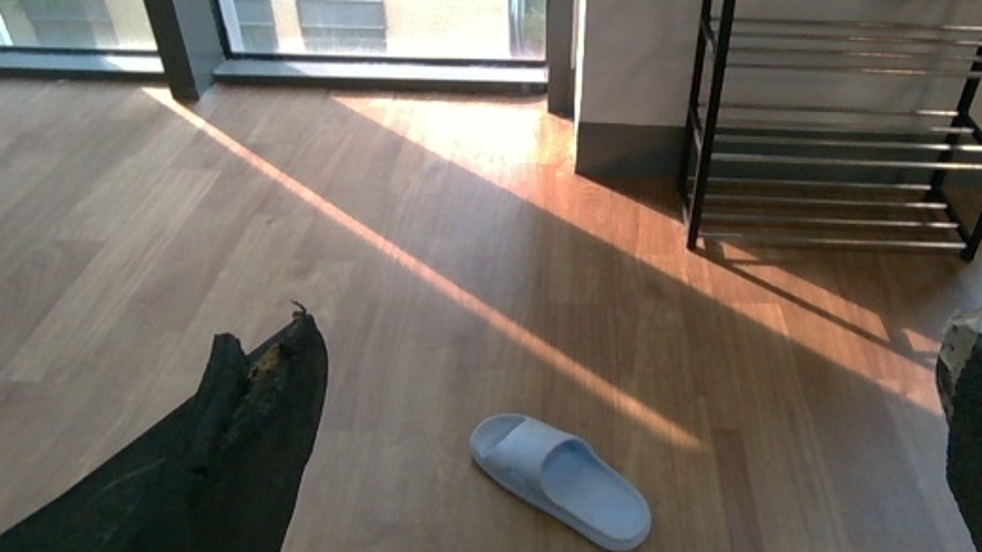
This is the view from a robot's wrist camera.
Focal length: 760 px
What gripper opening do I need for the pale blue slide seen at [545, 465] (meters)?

0.083 m

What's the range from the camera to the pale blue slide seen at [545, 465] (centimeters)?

82.5 cm

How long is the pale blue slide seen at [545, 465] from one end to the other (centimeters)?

22.4 cm

